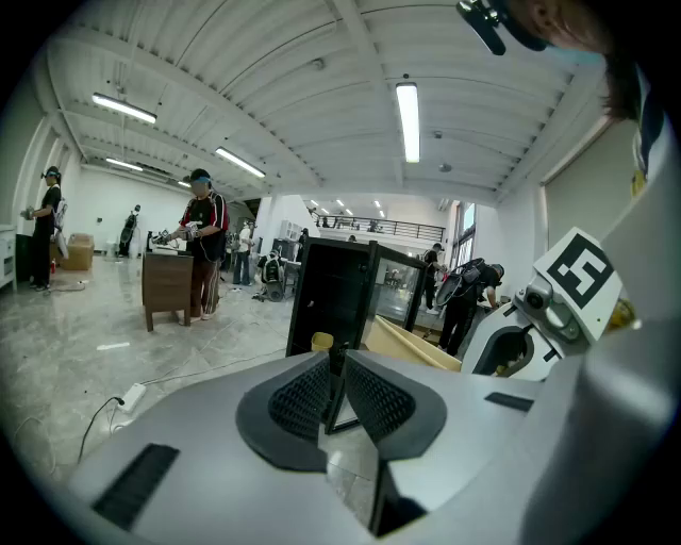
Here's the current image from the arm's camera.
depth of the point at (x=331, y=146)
2.20 metres
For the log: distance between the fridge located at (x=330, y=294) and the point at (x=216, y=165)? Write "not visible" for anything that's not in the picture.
4.45 metres
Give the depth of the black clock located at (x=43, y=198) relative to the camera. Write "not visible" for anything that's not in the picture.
not visible
